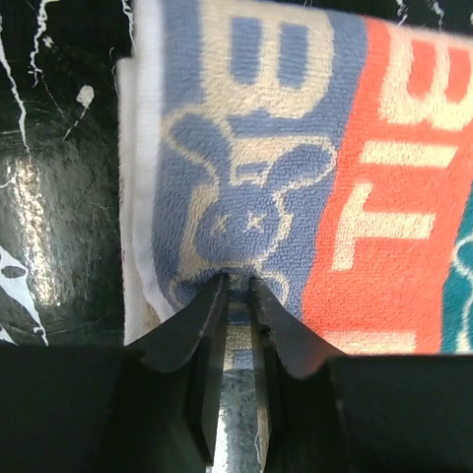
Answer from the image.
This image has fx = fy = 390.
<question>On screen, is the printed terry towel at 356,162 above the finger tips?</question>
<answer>Yes</answer>
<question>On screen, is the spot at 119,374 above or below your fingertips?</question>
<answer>Below</answer>
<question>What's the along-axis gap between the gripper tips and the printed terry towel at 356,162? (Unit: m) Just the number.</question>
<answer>0.031</answer>
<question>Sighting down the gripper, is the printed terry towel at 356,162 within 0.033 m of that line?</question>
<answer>No</answer>
